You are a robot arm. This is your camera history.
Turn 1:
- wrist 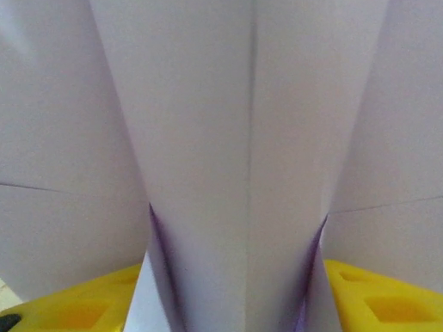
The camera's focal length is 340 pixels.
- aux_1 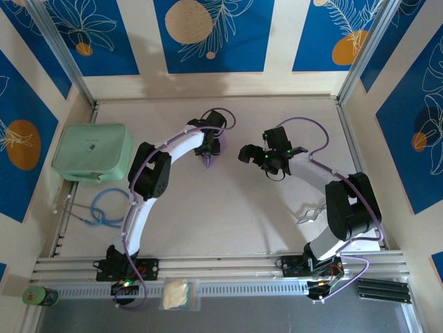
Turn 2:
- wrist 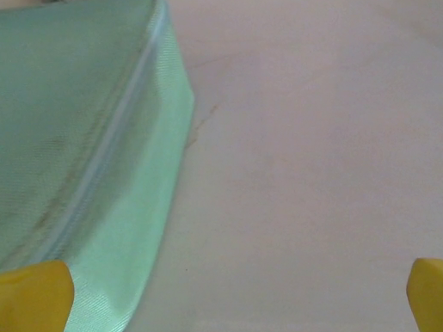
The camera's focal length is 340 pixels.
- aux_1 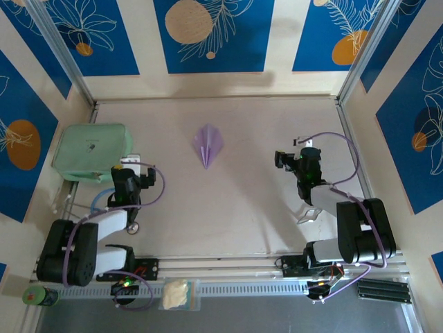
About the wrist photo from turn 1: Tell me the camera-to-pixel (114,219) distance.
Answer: about 8.7cm
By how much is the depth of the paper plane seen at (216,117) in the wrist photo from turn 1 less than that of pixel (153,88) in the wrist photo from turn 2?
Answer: 13.5cm
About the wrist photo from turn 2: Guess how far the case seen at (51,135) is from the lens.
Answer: about 14.8cm
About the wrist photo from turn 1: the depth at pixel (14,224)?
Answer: about 8.8cm
